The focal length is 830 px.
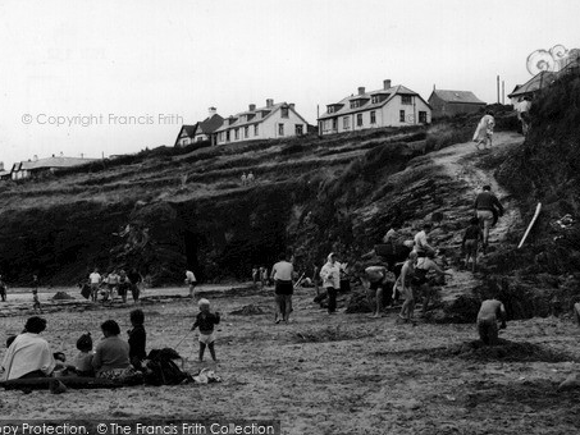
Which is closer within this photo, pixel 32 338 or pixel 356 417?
pixel 356 417

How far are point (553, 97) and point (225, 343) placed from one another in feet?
58.4

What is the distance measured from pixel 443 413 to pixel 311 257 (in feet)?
126

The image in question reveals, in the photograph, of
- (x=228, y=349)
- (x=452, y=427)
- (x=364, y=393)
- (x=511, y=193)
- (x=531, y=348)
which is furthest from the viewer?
(x=511, y=193)

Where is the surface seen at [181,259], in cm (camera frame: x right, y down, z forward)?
(-768, 294, 5927)

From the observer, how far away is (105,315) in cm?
2799

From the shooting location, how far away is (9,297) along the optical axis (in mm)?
46035

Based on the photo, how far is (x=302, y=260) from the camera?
4897cm

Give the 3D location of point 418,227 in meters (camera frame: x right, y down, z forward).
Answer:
(4.65, 0.35, 30.21)

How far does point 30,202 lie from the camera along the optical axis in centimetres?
7514

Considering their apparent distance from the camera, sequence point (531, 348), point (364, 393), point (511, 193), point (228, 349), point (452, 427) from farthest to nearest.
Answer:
point (511, 193)
point (228, 349)
point (531, 348)
point (364, 393)
point (452, 427)

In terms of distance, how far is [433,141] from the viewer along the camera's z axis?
4341 cm

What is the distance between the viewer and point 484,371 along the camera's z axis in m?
12.6

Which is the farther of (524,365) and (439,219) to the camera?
(439,219)

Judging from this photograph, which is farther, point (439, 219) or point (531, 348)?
point (439, 219)

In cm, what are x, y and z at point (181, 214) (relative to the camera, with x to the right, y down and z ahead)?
(-805, -24, 6213)

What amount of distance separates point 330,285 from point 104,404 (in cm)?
1410

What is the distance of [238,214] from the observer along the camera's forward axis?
60897 mm

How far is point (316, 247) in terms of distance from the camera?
48131 millimetres

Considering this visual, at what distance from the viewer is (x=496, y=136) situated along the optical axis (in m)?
41.8

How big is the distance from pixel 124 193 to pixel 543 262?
52.3 meters

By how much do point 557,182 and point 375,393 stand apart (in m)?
17.5

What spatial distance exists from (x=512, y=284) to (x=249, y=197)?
41.6m
